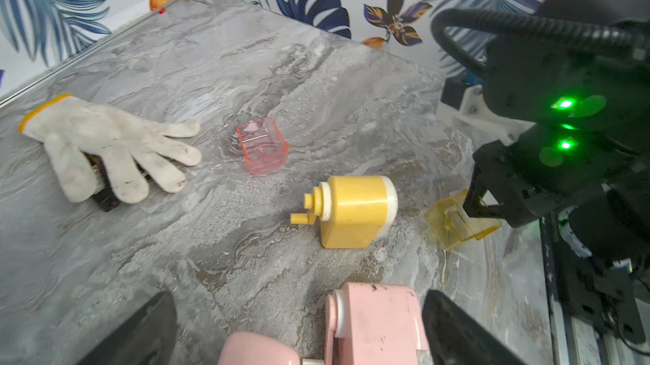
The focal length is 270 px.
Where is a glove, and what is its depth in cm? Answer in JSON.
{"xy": [105, 148], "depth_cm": 28.7}
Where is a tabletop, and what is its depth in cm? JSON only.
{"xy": [213, 72], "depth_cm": 45.3}
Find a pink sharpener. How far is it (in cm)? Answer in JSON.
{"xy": [376, 339], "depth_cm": 20.8}
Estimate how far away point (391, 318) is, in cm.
21.8
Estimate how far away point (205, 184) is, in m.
0.331
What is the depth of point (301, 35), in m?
0.543
